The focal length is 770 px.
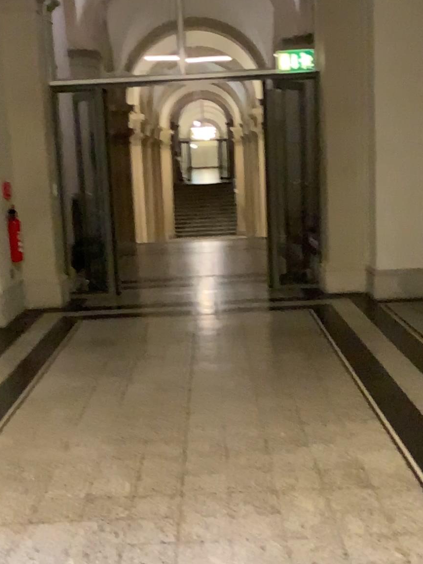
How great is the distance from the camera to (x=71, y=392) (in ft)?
15.3

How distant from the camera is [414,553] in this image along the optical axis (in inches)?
108

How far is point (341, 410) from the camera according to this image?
421cm

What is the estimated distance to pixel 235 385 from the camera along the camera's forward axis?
4742mm

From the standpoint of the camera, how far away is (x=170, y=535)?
2.94 metres

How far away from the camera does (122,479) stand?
3.44 m

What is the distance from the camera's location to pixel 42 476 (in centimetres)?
350

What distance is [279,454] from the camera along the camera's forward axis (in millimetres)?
3660
